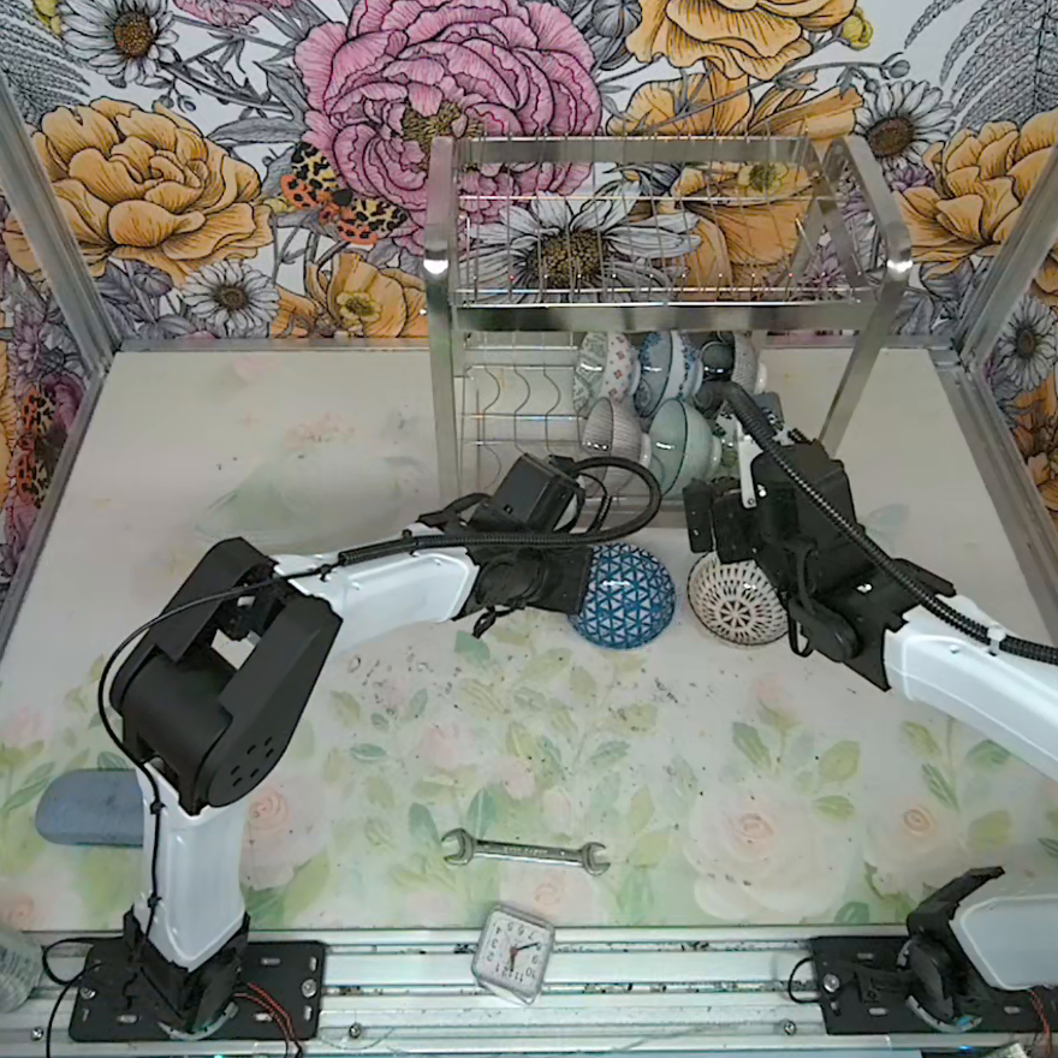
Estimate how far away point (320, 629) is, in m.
0.507
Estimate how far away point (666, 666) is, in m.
0.944
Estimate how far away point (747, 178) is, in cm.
107.7
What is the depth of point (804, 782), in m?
0.871
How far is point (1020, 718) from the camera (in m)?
0.522
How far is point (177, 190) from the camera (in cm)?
107.9
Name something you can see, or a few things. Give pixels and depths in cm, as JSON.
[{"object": "dark grey patterned bowl", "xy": [714, 362], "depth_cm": 114.1}, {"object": "blue floral bowl", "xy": [660, 350], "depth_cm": 113.5}]
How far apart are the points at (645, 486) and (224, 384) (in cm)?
63.7
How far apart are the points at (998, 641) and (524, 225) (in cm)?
74.4
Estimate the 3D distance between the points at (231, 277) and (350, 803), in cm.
66.8
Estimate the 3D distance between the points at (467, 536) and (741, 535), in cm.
24.7
